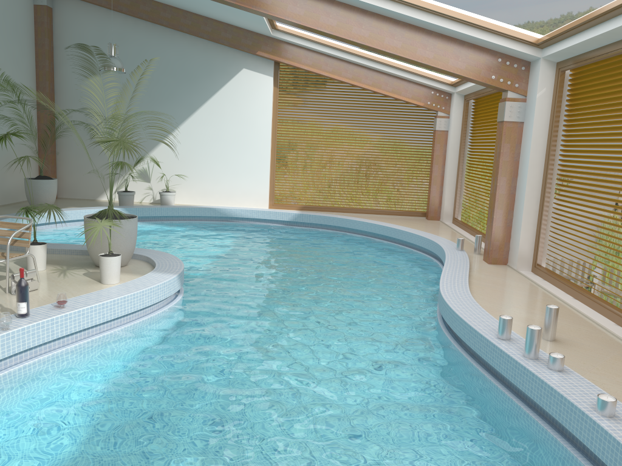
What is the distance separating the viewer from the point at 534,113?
765cm

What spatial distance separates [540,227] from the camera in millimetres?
7789

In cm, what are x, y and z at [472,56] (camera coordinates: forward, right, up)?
(791, 237, 259)

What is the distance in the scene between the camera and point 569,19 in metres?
15.5

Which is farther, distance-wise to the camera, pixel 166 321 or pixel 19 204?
pixel 19 204

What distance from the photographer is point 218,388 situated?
170 inches

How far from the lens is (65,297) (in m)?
4.99

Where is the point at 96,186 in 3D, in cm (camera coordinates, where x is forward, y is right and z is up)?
(1371, -545, 118)

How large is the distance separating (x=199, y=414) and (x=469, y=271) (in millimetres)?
5068

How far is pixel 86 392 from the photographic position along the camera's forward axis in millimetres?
4114

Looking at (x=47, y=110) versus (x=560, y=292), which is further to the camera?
(x=47, y=110)

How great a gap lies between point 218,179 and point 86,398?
9.95 m

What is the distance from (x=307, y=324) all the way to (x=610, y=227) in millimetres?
12331

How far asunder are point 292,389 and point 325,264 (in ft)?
15.3

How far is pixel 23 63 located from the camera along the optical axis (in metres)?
12.5

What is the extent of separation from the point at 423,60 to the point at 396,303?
3.62 m

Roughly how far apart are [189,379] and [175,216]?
8.76m

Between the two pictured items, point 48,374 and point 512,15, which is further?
point 512,15

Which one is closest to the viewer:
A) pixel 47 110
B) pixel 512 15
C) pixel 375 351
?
pixel 375 351

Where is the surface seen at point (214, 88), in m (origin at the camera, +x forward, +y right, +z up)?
(13.25, -2.38, 3.55)

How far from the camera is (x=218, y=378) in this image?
4.48 meters

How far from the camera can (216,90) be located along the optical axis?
13.3 metres

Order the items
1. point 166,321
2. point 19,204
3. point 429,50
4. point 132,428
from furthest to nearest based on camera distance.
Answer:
point 19,204 > point 429,50 > point 166,321 > point 132,428
